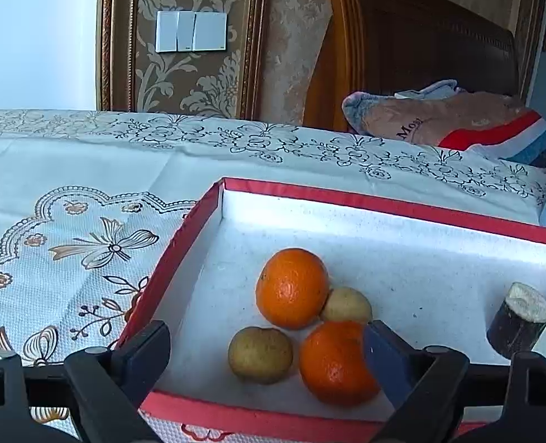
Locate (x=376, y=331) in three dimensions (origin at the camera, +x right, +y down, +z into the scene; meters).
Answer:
(0.033, 0.035, 0.127)

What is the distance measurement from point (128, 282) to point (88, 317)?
0.127 ft

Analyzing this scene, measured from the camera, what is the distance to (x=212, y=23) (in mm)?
859

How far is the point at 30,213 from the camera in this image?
30.1 centimetres

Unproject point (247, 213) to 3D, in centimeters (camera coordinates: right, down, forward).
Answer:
(-1.9, -0.6, 31.9)

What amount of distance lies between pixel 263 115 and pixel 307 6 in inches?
13.75

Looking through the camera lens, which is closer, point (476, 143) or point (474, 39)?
point (476, 143)

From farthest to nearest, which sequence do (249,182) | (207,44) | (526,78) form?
(526,78) → (207,44) → (249,182)

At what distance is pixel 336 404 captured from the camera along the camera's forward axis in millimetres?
177

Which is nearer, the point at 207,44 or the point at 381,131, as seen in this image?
the point at 207,44

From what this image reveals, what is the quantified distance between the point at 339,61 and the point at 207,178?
2.807ft

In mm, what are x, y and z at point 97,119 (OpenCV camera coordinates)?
(-240, -141, 528)

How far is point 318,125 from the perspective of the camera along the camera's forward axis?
1216 millimetres

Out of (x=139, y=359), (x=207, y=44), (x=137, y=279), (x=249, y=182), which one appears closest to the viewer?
(x=139, y=359)

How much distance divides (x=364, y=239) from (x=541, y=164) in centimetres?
141.8

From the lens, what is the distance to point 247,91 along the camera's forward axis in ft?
3.344

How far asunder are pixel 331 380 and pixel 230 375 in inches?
2.07

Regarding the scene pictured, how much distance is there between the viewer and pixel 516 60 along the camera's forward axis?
2222 millimetres

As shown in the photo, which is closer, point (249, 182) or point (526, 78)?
point (249, 182)

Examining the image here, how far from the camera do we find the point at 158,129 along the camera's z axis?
50.9 centimetres

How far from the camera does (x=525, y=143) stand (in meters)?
1.332

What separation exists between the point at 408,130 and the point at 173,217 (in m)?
0.821

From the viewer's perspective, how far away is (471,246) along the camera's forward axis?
31.4 centimetres
